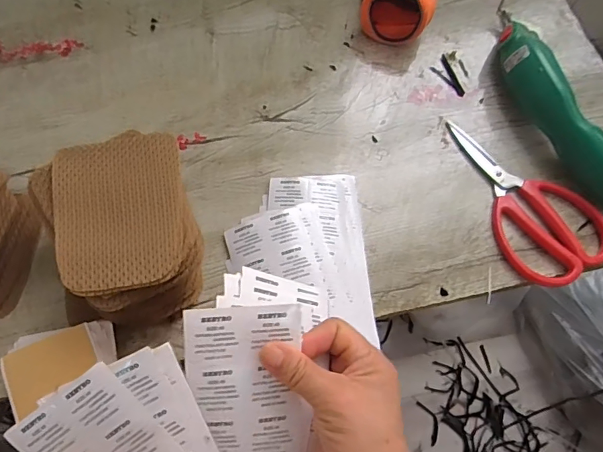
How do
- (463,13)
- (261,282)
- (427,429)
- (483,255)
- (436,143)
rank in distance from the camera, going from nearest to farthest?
(261,282)
(483,255)
(436,143)
(463,13)
(427,429)

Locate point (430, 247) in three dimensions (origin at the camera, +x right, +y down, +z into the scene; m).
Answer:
(0.119, 0.020, 0.433)

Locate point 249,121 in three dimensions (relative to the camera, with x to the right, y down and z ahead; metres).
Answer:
(-0.056, -0.109, 0.479)

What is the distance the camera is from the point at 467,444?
867 mm

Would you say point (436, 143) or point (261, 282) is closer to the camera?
point (261, 282)

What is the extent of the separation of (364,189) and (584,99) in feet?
0.871

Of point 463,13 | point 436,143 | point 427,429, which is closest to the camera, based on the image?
point 436,143

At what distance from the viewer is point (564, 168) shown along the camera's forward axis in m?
0.469

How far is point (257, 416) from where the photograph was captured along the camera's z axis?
11.29 inches

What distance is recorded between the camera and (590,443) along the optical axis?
2.901 feet

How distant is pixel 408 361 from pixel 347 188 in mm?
599

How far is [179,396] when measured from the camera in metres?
0.268

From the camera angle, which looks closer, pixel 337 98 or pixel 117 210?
pixel 117 210

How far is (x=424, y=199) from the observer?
0.452m

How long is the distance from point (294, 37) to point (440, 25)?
6.70 inches

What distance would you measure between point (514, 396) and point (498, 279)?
24.77 inches

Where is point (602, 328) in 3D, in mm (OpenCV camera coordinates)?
(498, 172, 797)

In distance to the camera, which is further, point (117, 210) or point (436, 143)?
point (436, 143)

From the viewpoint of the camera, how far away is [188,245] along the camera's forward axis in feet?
1.053

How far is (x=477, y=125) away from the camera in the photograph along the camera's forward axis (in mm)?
498

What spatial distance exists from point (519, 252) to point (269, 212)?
23.8 cm

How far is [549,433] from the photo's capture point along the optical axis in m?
0.888

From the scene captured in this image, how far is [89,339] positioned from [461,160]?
0.384m
